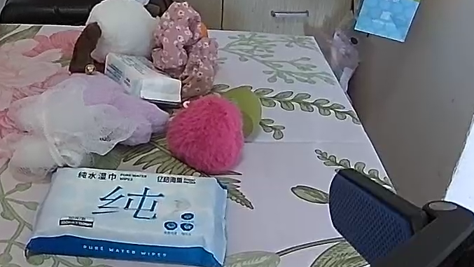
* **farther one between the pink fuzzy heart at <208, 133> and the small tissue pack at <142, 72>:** small tissue pack
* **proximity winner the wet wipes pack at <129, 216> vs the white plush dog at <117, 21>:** wet wipes pack
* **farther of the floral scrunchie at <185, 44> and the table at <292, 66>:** table
